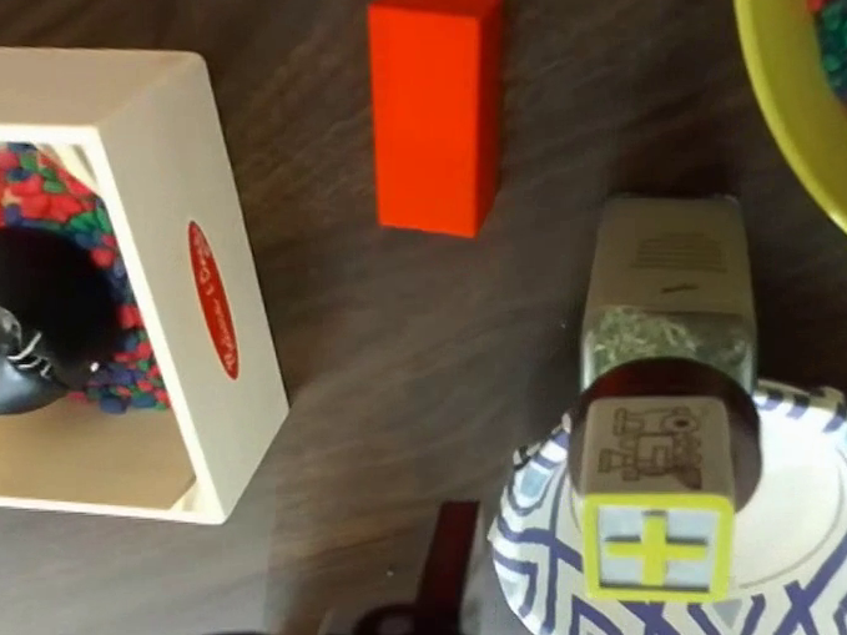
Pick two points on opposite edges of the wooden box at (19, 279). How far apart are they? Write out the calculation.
Real size ≈ 14.2 cm
Edge pixels: (14, 506), (26, 50)
Apparent size = √((26 - 14)² + (506 - 50)²) = 456 px
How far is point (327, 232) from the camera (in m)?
0.30
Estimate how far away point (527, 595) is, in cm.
33.1
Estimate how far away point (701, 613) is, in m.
0.36
